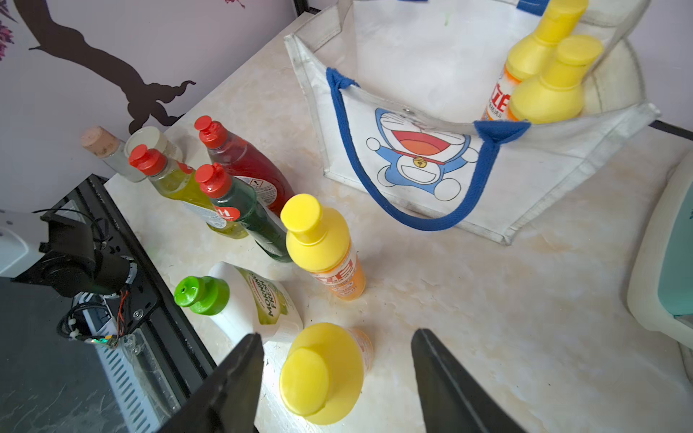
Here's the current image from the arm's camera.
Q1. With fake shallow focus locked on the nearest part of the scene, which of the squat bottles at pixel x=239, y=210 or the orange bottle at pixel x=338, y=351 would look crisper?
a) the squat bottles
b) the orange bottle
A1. b) the orange bottle

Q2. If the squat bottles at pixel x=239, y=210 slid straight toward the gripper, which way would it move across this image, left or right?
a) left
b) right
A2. b) right

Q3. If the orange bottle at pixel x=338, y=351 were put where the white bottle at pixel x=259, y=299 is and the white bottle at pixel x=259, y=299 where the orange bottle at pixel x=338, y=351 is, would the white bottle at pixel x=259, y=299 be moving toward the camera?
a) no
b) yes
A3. b) yes

